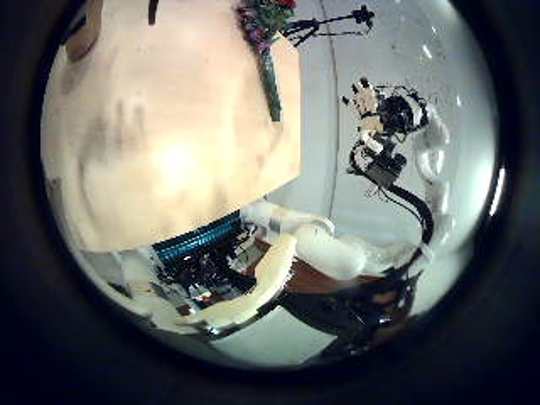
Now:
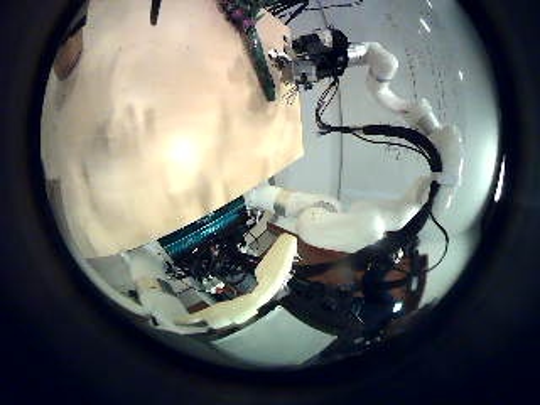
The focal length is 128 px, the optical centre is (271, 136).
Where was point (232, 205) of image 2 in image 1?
[228, 217]
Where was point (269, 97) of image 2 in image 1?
[274, 117]
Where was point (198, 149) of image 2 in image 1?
[203, 161]
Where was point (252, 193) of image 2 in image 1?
[249, 207]
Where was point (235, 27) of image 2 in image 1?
[251, 47]
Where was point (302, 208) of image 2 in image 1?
[298, 225]
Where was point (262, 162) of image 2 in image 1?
[261, 179]
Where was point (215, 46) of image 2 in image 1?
[230, 63]
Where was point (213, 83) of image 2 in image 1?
[225, 99]
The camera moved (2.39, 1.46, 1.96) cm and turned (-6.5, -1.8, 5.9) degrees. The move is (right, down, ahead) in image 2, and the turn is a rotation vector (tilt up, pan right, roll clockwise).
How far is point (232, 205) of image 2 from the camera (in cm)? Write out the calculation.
Same point in image 1: (228, 217)
Lens distortion: too large to triangulate
Depth by eye ~ 40.8 cm
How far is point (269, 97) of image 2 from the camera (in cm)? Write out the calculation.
Same point in image 1: (274, 117)
Lens distortion: small
Without the rotation = (274, 117) rotated by (6.5, 1.8, -5.9) degrees = (275, 101)
Disparity in x = 275 - 269 = 6 px, too small to triangulate
Depth by eye ~ 45.9 cm
